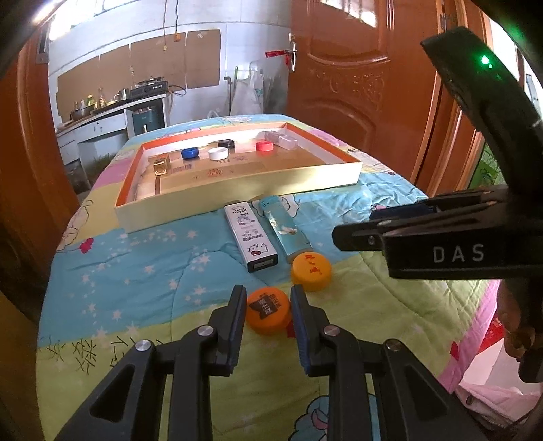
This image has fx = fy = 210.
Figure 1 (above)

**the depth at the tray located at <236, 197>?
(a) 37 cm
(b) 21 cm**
b

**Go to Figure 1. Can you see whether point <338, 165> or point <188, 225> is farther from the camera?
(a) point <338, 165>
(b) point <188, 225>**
a

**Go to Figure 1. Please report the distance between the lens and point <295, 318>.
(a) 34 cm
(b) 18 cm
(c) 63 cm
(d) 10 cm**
d

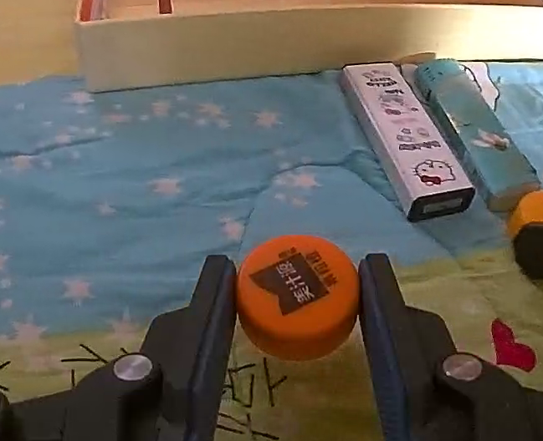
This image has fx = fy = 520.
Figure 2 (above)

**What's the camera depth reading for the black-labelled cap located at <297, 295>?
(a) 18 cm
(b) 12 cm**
b

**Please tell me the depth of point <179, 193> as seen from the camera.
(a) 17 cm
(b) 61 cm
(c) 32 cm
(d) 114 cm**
a

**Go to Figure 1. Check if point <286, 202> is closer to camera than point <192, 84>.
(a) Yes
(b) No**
a

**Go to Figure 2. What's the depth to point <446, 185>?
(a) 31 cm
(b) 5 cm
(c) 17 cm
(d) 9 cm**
c

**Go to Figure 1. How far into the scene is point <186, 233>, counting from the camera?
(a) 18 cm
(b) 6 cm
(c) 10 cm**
a

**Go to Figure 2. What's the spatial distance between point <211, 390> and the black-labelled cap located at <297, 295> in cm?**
4 cm.

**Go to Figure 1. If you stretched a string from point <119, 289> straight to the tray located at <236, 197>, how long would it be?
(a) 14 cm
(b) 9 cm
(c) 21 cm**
a

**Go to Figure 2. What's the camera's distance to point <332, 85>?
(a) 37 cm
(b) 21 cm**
b

